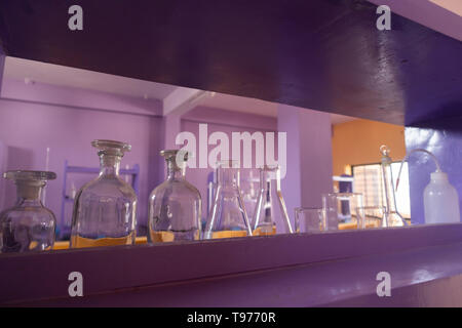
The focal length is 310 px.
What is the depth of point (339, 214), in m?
0.762
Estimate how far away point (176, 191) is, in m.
0.508
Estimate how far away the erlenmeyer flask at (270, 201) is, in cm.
65.2
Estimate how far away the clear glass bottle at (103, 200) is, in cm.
43.6
